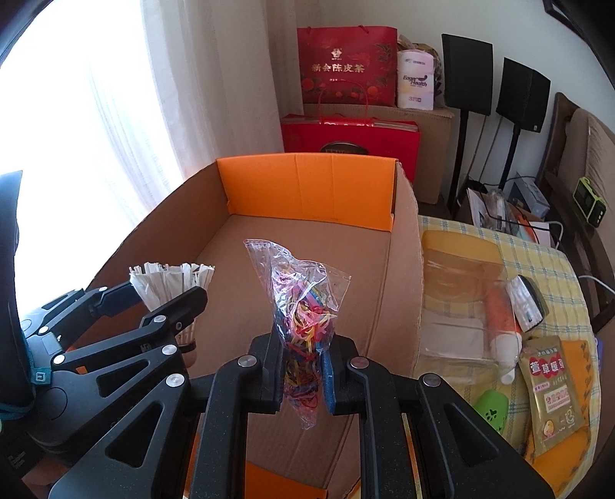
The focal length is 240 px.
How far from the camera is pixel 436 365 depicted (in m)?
0.164

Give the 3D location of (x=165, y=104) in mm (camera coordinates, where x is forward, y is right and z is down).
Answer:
(209, -163, -180)

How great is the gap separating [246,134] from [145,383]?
421mm

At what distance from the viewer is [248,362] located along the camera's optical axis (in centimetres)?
7.5

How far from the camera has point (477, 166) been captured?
2.301 feet

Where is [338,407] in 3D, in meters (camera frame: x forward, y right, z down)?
(0.063, 0.012, 0.049)

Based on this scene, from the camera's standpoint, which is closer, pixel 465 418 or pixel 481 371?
pixel 465 418

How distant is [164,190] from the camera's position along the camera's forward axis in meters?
0.290

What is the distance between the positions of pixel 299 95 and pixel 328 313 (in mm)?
566

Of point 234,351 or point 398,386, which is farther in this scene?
point 234,351

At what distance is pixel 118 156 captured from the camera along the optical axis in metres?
0.223

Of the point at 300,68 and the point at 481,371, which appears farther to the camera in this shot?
the point at 300,68

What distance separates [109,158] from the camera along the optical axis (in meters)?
0.217

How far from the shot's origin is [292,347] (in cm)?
9.2

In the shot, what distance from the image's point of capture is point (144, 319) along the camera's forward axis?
0.103 meters

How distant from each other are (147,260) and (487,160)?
3.519 ft

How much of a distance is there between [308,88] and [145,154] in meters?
0.413

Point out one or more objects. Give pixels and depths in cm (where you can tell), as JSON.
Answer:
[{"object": "yellow checked cloth", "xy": [538, 269]}, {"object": "shuttlecock", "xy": [169, 284], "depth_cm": 13.6}, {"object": "snack packet", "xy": [550, 392]}, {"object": "box", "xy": [308, 192], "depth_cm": 28.2}]
